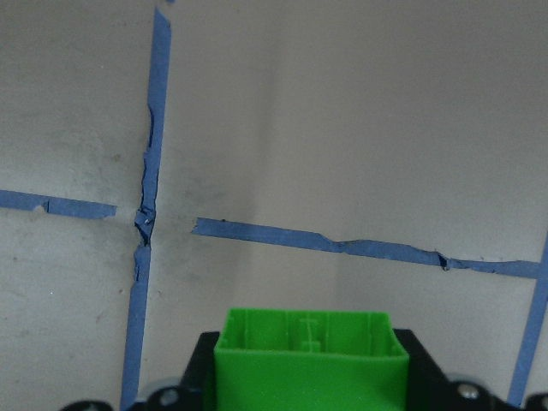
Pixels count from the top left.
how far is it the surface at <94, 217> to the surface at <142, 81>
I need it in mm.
83mm
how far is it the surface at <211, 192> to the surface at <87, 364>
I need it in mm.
132mm
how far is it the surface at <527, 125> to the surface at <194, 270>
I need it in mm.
211mm
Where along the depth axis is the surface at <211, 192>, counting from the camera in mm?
231mm
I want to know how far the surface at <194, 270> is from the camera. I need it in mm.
237mm
